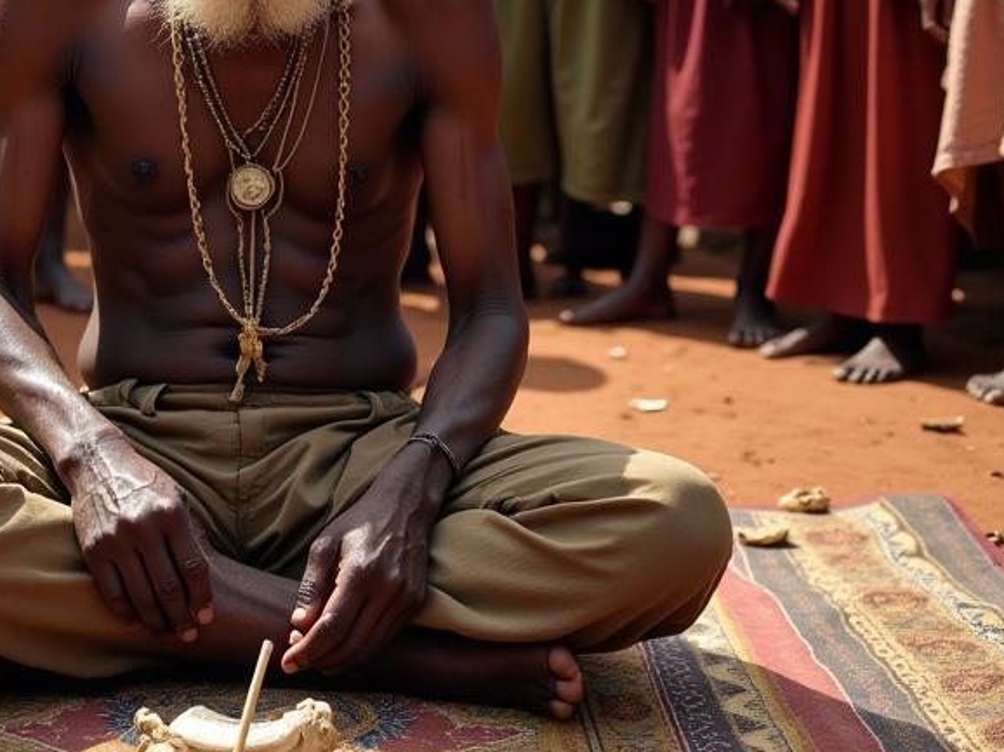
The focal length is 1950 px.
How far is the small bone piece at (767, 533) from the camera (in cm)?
427.7
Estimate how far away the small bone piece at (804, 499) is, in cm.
453.1
